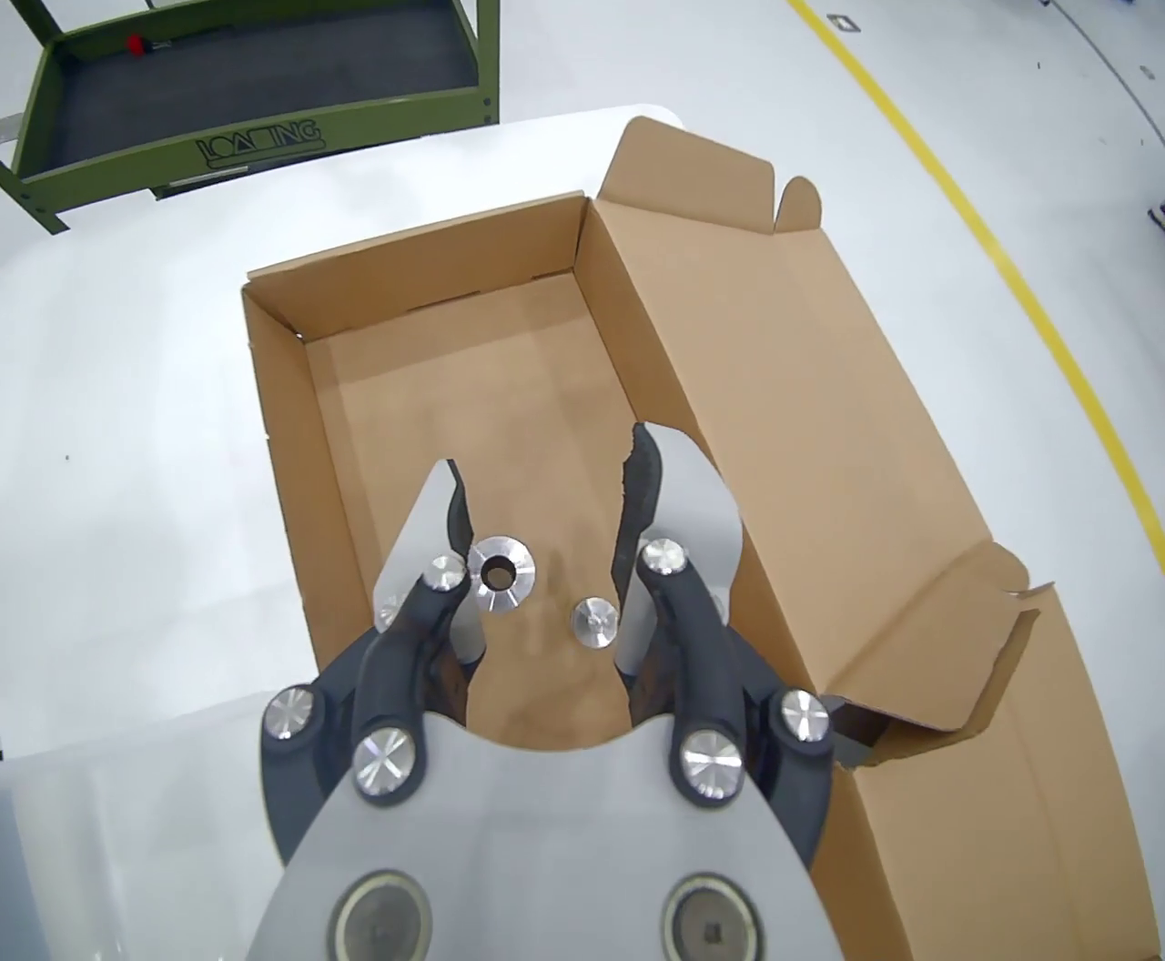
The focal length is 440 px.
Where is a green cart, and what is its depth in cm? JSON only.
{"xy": [245, 65], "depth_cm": 61.3}
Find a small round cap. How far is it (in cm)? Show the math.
Position in the image: (595, 621)
Endpoints: (594, 597), (594, 649)
Span in the image = 649 - 597 = 52 px
Real span ~ 3.0 cm
Distance from the camera = focal length * real span / span in the image = 440 * 3.0 / 52 = 25.4 cm
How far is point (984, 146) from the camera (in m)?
1.361
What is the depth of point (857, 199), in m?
1.185
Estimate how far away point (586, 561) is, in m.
0.276
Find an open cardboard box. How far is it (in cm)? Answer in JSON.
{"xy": [420, 365], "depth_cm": 30.6}
